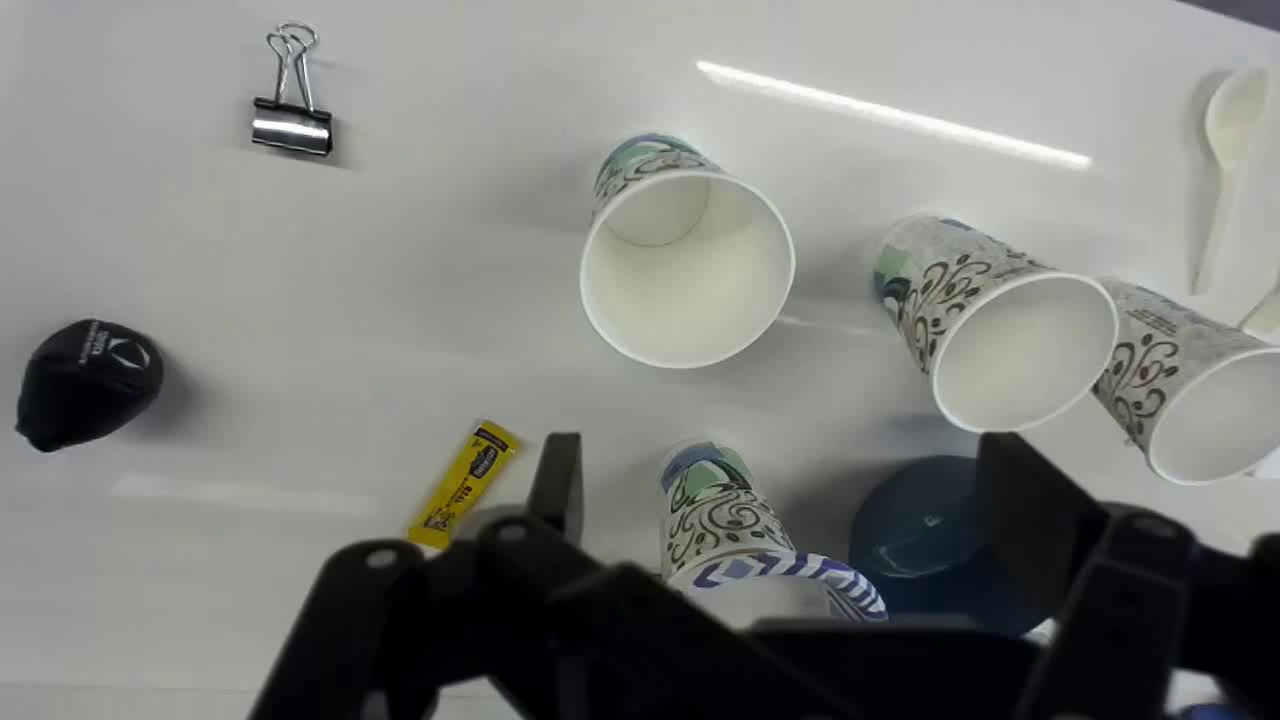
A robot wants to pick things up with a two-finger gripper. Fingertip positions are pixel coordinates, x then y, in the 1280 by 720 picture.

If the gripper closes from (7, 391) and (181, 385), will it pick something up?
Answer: Yes

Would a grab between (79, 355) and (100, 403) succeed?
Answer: No

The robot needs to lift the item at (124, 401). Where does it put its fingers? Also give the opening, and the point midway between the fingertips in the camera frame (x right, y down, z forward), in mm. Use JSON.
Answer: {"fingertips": [[18, 336], [161, 420]], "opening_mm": 75, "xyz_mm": [-290, 8, 386]}

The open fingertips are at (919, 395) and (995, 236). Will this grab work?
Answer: Yes

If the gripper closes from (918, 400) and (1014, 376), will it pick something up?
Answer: No

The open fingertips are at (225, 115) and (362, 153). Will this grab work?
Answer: Yes

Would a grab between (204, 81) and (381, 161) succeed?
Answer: Yes

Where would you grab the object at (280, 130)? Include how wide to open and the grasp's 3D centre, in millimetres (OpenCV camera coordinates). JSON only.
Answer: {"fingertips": [[294, 170], [298, 81]], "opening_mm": 44, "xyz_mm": [-167, -114, 353]}

